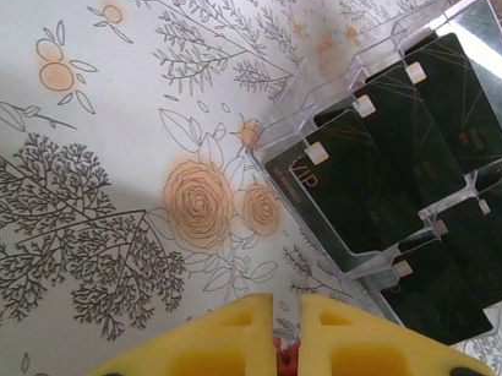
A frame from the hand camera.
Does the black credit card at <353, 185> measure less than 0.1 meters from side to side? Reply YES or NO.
YES
